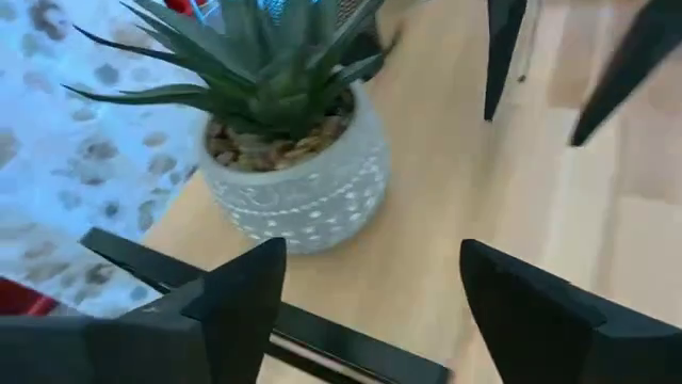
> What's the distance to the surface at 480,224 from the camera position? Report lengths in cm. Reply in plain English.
The depth at the surface at 480,224 is 34.4 centimetres.
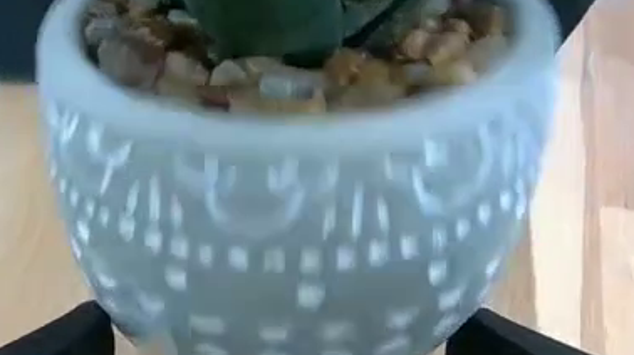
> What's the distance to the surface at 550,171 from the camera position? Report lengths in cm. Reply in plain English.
The depth at the surface at 550,171 is 38.2 centimetres.
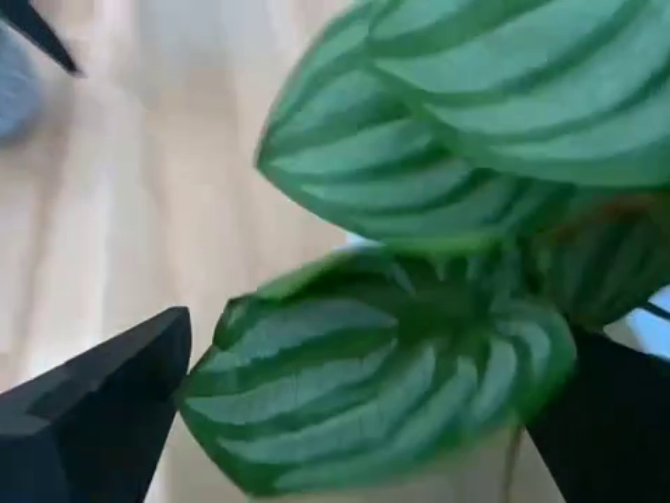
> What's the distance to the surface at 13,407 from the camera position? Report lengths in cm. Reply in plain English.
The depth at the surface at 13,407 is 5.7 centimetres.
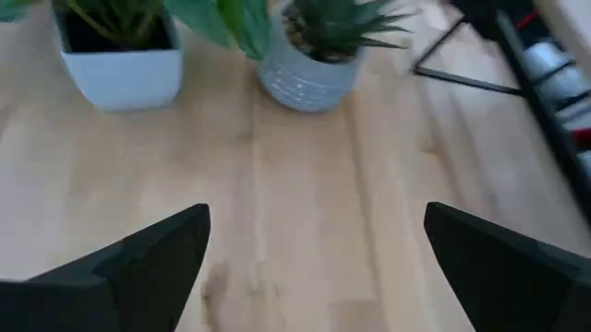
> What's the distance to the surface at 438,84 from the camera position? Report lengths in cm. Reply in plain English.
The depth at the surface at 438,84 is 39.4 centimetres.
